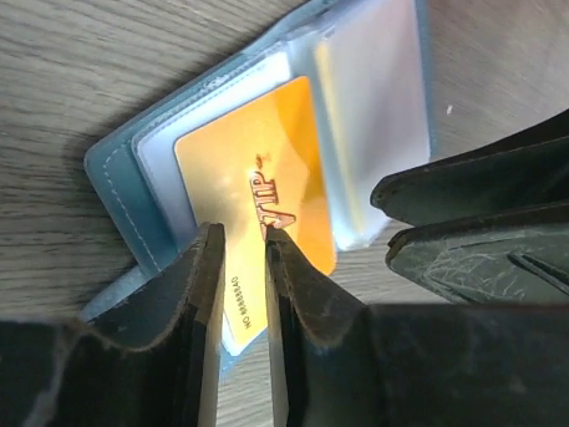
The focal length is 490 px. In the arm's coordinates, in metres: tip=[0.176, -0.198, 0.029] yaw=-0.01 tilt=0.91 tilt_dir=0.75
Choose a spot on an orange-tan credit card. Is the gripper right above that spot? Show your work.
Orange-tan credit card: at (250, 164)
Where the gripper would land: (207, 223)
Offset right in the image ~ 0.011 m
Offset up in the image ~ 0.020 m
Image right, in the arm's axes = (cos(yaw), sin(yaw)) = (cos(-0.01), sin(-0.01)) = (1.000, -0.010)
Image up, in the arm's axes = (-sin(yaw), cos(yaw)) = (0.010, 1.000)
Move = offset right * image right + offset up * image up = 0.011 * (1.000, -0.010) + 0.020 * (0.010, 1.000) = (0.011, 0.020) m
Goal = tip + move = (0.176, -0.198) + (0.011, 0.020) = (0.187, -0.178) m
Distance to move = sqrt(0.011**2 + 0.020**2) = 0.023 m
Lined up (within 0.02 m)? 0.023 >= 0.02, so no
